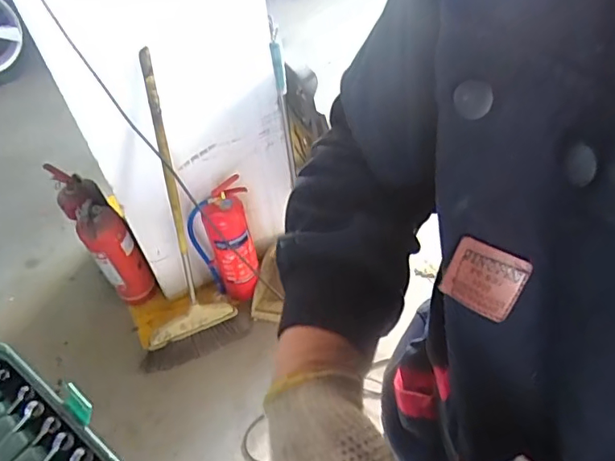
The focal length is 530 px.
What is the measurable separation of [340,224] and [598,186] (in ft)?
0.635

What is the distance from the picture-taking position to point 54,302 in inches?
71.95

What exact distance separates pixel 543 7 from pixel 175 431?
1.760m

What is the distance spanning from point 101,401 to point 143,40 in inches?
44.18

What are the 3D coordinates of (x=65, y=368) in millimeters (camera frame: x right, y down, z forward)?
(-745, 425, 1637)

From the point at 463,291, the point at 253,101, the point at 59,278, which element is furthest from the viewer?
the point at 59,278

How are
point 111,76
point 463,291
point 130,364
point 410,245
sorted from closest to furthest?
point 463,291 → point 410,245 → point 111,76 → point 130,364

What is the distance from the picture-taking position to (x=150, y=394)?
68.02 inches

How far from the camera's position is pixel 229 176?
5.118ft

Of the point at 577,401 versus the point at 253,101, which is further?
the point at 253,101

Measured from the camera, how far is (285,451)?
0.937ft

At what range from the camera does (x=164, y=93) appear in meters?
1.269

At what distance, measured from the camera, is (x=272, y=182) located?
1684mm

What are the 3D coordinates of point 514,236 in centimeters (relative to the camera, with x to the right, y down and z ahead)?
(9.9, 0.3, 25.4)

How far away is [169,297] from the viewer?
1.787m

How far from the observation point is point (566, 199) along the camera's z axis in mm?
227

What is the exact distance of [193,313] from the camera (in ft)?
5.314

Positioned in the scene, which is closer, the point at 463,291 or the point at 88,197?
the point at 463,291

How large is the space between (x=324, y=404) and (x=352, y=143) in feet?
0.663

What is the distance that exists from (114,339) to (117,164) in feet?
2.333

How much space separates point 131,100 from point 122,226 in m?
0.514

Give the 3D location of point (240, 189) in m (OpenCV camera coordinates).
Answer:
(-0.194, -0.117, 1.534)

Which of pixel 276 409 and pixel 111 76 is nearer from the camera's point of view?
pixel 276 409
